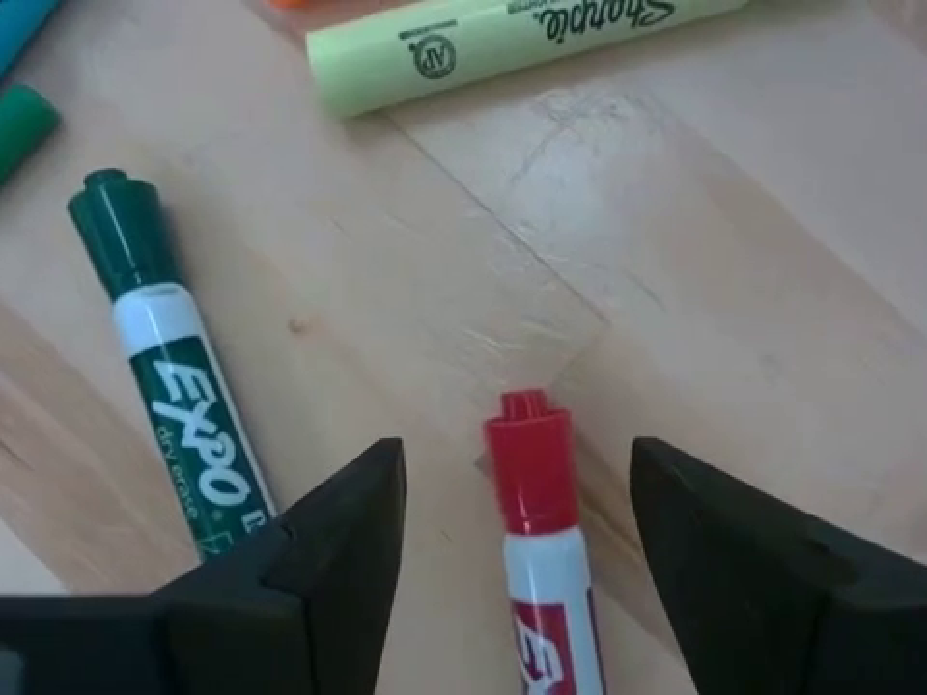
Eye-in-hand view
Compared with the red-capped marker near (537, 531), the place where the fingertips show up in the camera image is higher.
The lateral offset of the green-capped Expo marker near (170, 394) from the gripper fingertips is 70 mm left.
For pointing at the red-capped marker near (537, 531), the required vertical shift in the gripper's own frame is down.
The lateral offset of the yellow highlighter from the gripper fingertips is 3 mm right.
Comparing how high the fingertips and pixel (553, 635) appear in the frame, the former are higher.
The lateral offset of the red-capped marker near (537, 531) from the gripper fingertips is 5 mm right.
